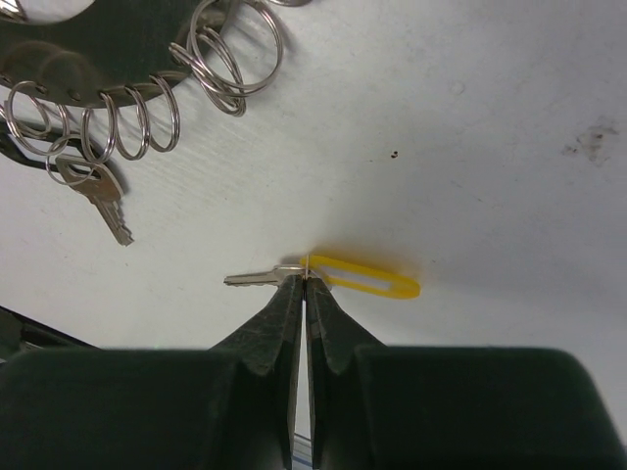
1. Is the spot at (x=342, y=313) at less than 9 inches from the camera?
yes
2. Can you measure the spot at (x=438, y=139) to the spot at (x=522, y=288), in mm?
about 74 millimetres
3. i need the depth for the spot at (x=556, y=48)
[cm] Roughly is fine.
about 9 centimetres
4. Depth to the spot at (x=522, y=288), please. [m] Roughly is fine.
about 0.14 metres
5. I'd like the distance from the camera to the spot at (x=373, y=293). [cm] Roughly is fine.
about 16 centimetres
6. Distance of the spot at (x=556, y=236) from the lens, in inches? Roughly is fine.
about 5 inches
